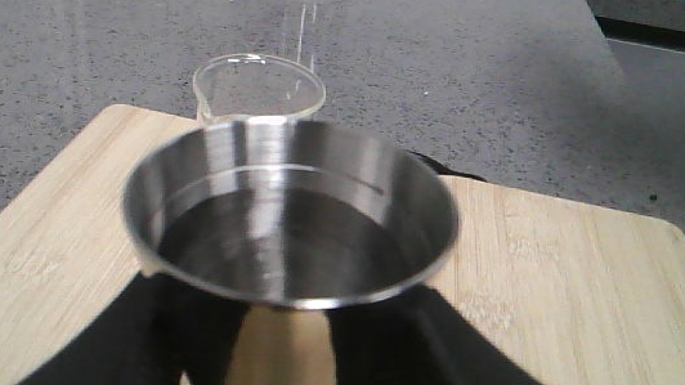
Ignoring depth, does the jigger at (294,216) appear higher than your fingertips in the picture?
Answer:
yes
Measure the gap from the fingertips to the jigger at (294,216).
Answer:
1.5cm
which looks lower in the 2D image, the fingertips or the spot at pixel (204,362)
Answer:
the spot at pixel (204,362)
